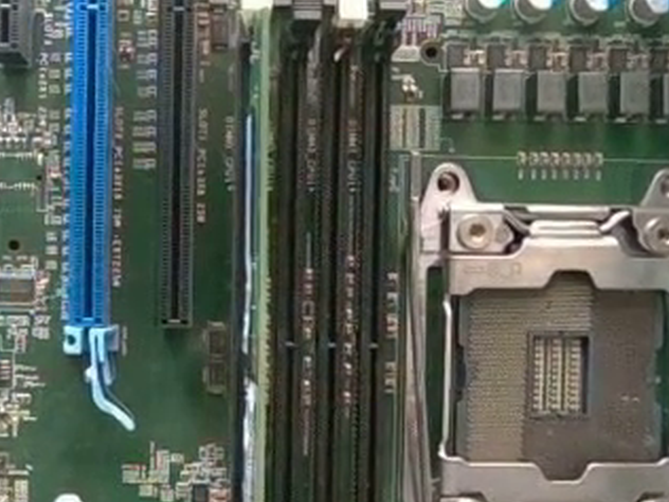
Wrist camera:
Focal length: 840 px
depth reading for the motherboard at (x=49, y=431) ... 19.7 cm.
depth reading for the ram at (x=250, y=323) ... 19.5 cm.
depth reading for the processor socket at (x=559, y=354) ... 21.8 cm.
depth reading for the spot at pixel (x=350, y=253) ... 21.0 cm.
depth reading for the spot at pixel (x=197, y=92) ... 20.8 cm.
